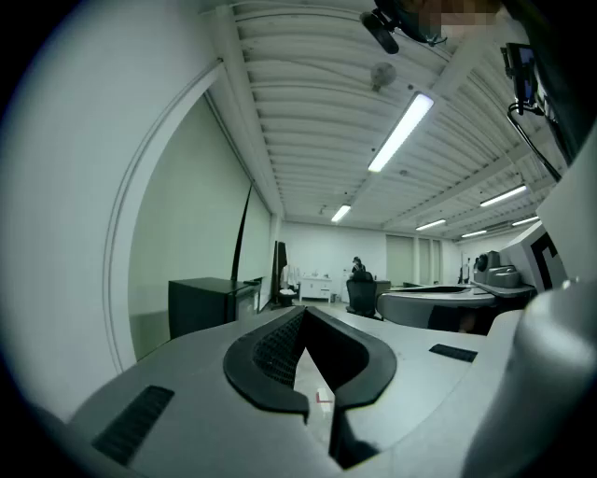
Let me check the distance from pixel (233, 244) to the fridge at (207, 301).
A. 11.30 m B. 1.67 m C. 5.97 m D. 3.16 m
B. 1.67 m
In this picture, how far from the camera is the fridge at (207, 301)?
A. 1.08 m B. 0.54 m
B. 0.54 m
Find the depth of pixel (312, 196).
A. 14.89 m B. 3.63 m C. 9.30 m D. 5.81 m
B. 3.63 m
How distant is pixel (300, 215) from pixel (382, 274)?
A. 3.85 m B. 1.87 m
A. 3.85 m
